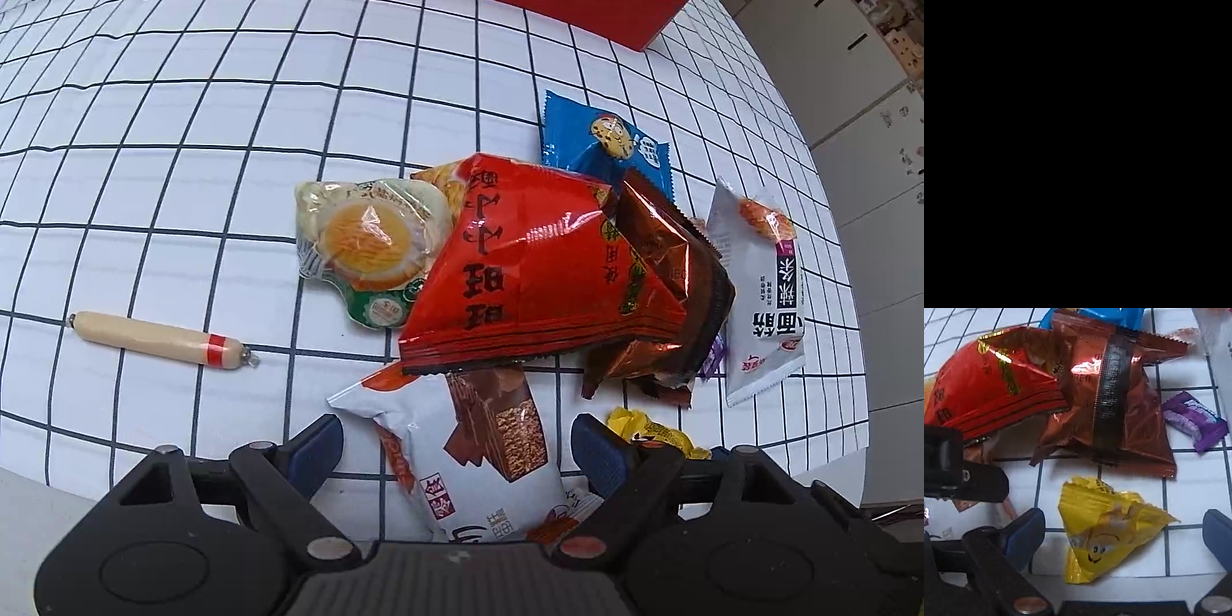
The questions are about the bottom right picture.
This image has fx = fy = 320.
The camera is separated from the purple candy located at [1193, 420] by 17.5 centimeters.
By my estimate, the yellow packet located at [1106, 527] is 12.6 centimeters from the camera.
The brown bag located at [1110, 400] sits 15.1 centimeters from the camera.
The distance from the camera to the spot at [1057, 488] exceeds that to the spot at [1140, 351] by 3.6 centimeters.
The distance between the lens and the spot at [1050, 586] is 16.3 centimeters.
The straight-line distance between the yellow packet located at [1106, 527] and the spot at [1050, 586] is 6.1 centimeters.
The 3D distance between the spot at [973, 378] and the purple candy located at [1193, 420] comes to 12.7 centimeters.
From the lens, the spot at [973, 378] is about 16.3 centimeters away.
